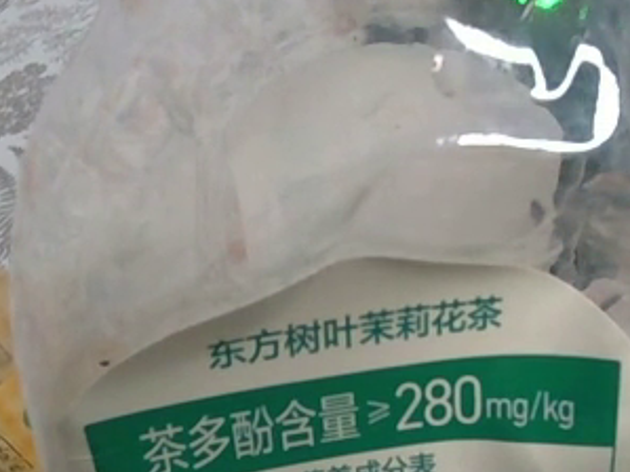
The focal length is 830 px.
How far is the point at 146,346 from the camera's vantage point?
0.062 m

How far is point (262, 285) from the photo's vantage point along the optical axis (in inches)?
2.41

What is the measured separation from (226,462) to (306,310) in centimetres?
1.4

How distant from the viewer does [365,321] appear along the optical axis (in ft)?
0.203

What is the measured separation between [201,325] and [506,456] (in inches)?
1.05

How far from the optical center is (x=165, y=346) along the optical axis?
0.204 feet

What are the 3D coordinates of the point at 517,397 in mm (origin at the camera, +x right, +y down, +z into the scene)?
(16, 13, 64)

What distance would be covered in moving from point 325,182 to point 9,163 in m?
0.553

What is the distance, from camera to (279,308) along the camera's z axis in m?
0.061

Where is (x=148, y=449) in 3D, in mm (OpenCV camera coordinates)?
(-13, 17, 65)

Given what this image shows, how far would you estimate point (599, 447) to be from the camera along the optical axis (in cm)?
6.5

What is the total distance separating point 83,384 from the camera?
0.064 m

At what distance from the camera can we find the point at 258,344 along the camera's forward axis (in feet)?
0.204

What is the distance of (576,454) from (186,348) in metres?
0.032

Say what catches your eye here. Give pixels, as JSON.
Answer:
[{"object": "slim clear bottle", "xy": [357, 287]}]
